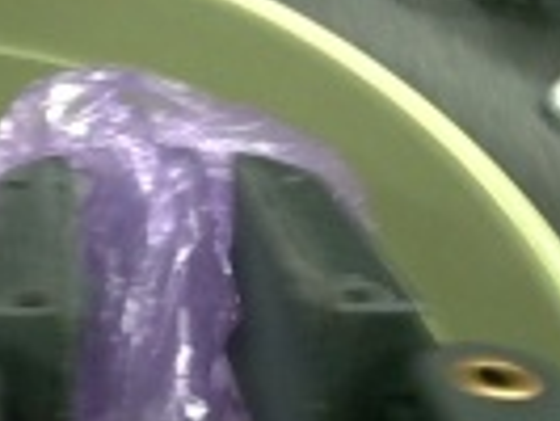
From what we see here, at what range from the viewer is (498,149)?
1616 millimetres

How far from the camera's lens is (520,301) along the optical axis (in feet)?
0.570

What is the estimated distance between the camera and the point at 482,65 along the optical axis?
1766mm

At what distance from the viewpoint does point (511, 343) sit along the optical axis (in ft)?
0.573

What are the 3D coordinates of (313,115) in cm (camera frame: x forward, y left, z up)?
(19.7, -0.6, 2.0)

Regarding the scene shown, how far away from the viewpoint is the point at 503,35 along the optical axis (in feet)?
6.069

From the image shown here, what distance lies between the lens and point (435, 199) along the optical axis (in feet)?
0.606

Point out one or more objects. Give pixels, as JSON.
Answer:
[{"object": "bag", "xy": [136, 225]}]

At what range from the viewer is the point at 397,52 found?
1.724m

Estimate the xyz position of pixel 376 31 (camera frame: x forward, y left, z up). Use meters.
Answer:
(1.754, -0.169, 0.331)

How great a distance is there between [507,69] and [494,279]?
1664mm

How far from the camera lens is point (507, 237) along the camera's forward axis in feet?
0.576
